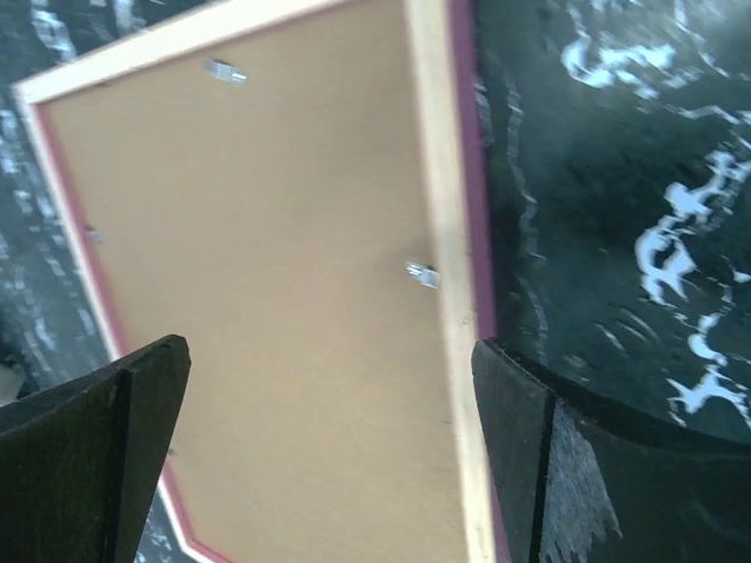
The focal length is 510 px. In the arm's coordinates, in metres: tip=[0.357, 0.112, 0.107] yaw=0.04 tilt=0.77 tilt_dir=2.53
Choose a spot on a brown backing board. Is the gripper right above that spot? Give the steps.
Brown backing board: at (251, 187)
Going straight down, the gripper lands at: (469, 252)
Gap right in the picture ~ -0.130 m
Gap up in the picture ~ 0.009 m
Picture right, in the arm's axes = (cos(yaw), sin(yaw)) = (cos(0.04), sin(0.04)) = (0.999, 0.040)
Picture up, in the arm's axes = (-sin(yaw), cos(yaw)) = (-0.040, 0.999)
Move = gap right * picture right + gap up * picture up = -0.130 * (0.999, 0.040) + 0.009 * (-0.040, 0.999) = (-0.130, 0.004) m
Goal = tip + move = (0.357, 0.112) + (-0.130, 0.004) = (0.227, 0.116) m
Length of the move = sqrt((-0.130)**2 + 0.004**2) = 0.130 m
Lined up (within 0.02 m)? 0.130 >= 0.02, so no
